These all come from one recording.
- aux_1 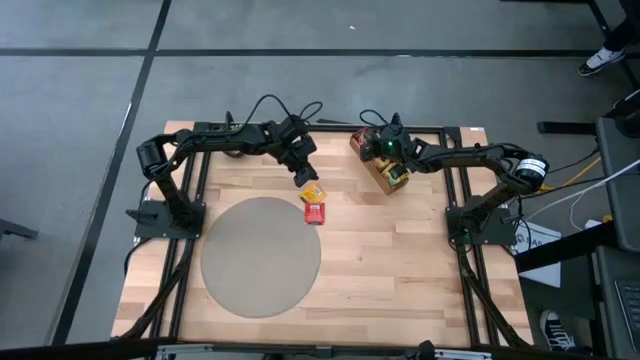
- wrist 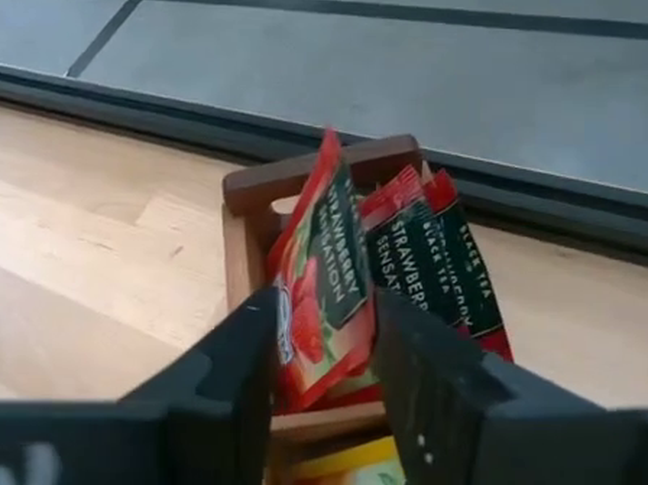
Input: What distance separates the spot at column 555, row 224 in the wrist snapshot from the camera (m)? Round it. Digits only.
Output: 0.2
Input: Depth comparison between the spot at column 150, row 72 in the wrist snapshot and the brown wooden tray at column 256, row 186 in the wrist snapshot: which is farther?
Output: spot at column 150, row 72 in the wrist snapshot
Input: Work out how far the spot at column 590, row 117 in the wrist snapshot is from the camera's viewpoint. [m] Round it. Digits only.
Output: 1.3
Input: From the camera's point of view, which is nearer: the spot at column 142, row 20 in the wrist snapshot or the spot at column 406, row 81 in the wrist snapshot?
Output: spot at column 406, row 81 in the wrist snapshot
